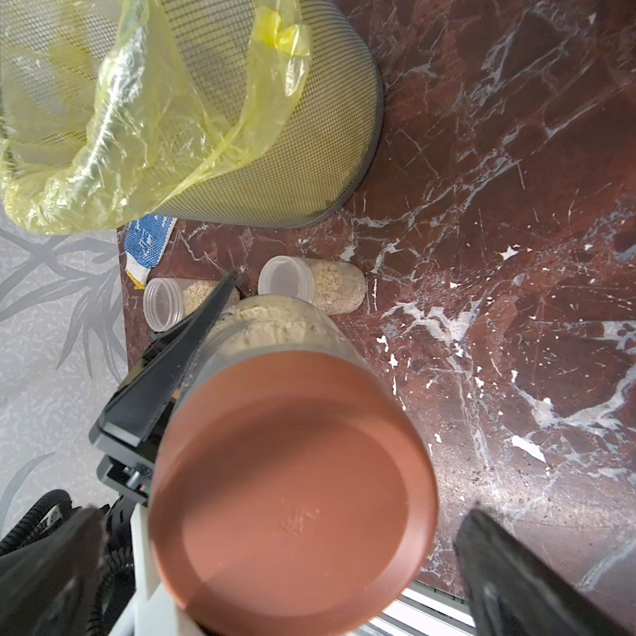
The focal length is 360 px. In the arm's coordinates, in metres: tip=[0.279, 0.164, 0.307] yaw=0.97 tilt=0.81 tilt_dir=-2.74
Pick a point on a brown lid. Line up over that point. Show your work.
Brown lid: at (294, 491)
Where the gripper would land: (279, 524)
Offset right in the picture: about 0.002 m
Offset up in the picture: about 0.009 m
Picture right, in the arm's axes = (cos(yaw), sin(yaw)) = (cos(0.97), sin(0.97)) = (0.565, 0.825)
Picture up, in the arm's axes = (-sin(yaw), cos(yaw)) = (-0.825, 0.565)
Move = offset right * picture right + offset up * picture up = 0.002 * (0.565, 0.825) + 0.009 * (-0.825, 0.565) = (-0.006, 0.007) m
Target = tip + move = (0.279, 0.164) + (-0.006, 0.007) = (0.273, 0.171) m
Distance to move = sqrt((-0.006)^2 + 0.007^2) = 0.009 m
Already lined up (within 0.02 m)? 0.009 < 0.02, so yes
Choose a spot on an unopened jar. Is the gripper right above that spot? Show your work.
Unopened jar: at (329, 283)
Where the gripper would land: (279, 524)
Offset right in the picture: about -0.140 m (measured parallel to the ground, though from here the point appears right of the landing spot)
Offset up in the picture: about 0.068 m
Picture right, in the arm's axes = (cos(yaw), sin(yaw)) = (cos(0.97), sin(0.97)) = (0.565, 0.825)
Picture up, in the arm's axes = (-sin(yaw), cos(yaw)) = (-0.825, 0.565)
Move = offset right * picture right + offset up * picture up = -0.140 * (0.565, 0.825) + 0.068 * (-0.825, 0.565) = (-0.135, -0.077) m
Target = tip + move = (0.279, 0.164) + (-0.135, -0.077) = (0.144, 0.087) m
Distance to move = sqrt((-0.135)^2 + (-0.077)^2) = 0.155 m
Lined up (within 0.02 m)? 0.155 >= 0.02, so no
